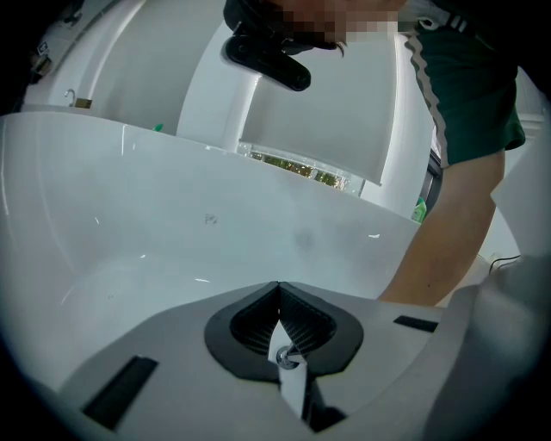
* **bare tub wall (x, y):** 173,233
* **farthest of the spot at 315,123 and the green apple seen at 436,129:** not found
